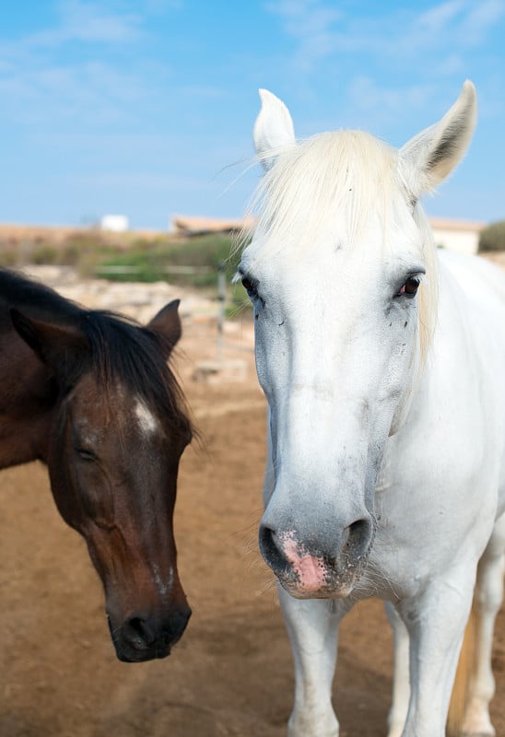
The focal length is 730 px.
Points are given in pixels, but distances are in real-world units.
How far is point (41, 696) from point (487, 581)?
7.37ft

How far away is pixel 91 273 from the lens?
70.0 ft

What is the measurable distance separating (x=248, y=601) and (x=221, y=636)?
0.51 meters

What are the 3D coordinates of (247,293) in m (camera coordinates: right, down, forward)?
(-0.01, -0.21, 2.00)

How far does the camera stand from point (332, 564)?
5.21ft

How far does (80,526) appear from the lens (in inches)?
102

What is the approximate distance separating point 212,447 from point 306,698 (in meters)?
5.63

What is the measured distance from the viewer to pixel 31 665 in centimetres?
392

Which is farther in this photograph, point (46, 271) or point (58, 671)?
point (46, 271)

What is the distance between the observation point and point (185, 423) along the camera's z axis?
2615 millimetres

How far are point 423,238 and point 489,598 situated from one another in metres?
2.06

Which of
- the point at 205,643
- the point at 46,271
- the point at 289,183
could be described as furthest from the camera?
the point at 46,271

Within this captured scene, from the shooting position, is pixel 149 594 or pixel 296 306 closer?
pixel 296 306

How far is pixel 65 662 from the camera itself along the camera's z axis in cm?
397

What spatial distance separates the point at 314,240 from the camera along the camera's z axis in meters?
1.78

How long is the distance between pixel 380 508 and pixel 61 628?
2.80 m

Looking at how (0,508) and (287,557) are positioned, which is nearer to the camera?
(287,557)

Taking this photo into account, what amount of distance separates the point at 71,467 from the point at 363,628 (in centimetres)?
268

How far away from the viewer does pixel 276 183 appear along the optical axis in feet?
6.44

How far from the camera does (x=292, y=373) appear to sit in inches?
66.7

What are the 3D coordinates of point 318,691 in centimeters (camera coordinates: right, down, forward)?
(22, 109, 247)

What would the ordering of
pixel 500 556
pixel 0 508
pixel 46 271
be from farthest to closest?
pixel 46 271
pixel 0 508
pixel 500 556

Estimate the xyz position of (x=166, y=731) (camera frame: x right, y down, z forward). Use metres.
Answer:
(-0.40, 1.68, 3.38)
